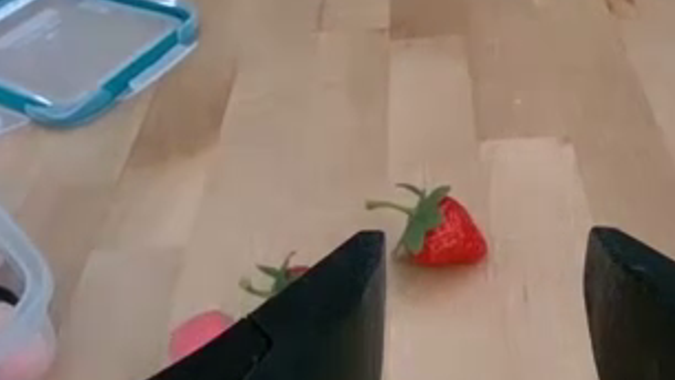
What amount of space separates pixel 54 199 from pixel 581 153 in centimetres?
26.8

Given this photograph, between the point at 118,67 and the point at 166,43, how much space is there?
0.033m

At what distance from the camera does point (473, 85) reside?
40.0 cm

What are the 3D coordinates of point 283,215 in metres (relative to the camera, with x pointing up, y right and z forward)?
(-0.012, -0.025, 0.350)

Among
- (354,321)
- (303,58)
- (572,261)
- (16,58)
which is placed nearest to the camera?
(354,321)

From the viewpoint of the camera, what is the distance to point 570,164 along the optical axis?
34.5 cm

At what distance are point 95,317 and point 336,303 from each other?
266mm

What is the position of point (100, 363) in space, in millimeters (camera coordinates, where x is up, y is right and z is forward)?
(-69, -94, 306)

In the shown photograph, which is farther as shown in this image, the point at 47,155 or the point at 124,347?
the point at 47,155

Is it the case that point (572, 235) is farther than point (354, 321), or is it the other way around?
point (572, 235)

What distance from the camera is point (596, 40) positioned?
0.413 meters

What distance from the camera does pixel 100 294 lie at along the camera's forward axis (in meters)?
0.332

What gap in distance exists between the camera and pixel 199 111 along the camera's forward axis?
1.366 ft

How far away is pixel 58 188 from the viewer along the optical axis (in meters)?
0.387

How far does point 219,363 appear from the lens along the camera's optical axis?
6.8cm

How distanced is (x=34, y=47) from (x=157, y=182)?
0.170m

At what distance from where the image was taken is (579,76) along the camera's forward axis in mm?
391

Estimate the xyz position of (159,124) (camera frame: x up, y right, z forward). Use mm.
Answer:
(37, -98, 413)

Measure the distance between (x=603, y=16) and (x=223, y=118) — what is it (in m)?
0.241

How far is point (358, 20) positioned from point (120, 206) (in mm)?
193

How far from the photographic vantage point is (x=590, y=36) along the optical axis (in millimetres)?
418

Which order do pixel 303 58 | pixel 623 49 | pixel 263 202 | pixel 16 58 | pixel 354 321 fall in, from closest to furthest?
pixel 354 321 → pixel 263 202 → pixel 623 49 → pixel 303 58 → pixel 16 58

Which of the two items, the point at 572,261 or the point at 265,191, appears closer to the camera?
the point at 572,261
